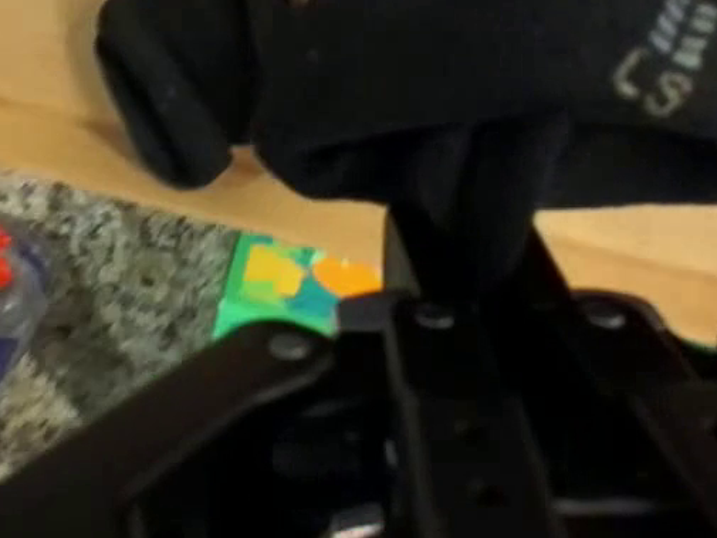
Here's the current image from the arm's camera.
distance camera the point at (x=391, y=314)
Answer: 13.1 cm
distance camera the point at (x=114, y=443)
Answer: 10.3 cm
distance camera the point at (x=411, y=494)
Answer: 9.3 cm
distance camera the point at (x=668, y=226)
Answer: 46.3 cm
